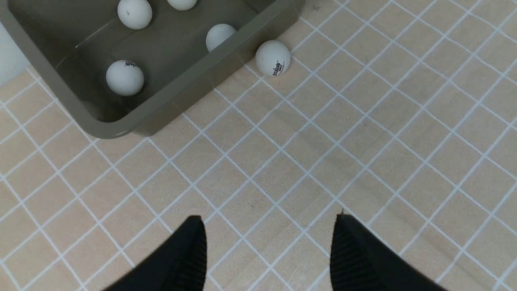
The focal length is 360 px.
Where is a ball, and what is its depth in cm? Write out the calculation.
Position in the image: (273, 53)
Edges: (273, 40), (273, 76)
Size in pixels = 76 - 40 = 36 px
Physical size ≈ 3.9 cm
Distance from the camera = focal length × physical size / size in pixels = 360 × 3.9 / 36 = 39.0 cm
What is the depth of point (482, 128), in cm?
39.7
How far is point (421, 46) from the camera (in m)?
0.438
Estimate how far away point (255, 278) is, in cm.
35.5
